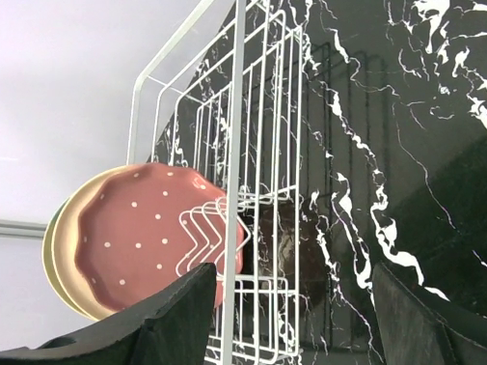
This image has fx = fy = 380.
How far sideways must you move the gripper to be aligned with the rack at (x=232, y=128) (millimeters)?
left by 57 millimeters

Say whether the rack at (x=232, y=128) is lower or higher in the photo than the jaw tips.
higher

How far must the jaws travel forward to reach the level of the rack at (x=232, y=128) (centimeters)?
~21 centimeters

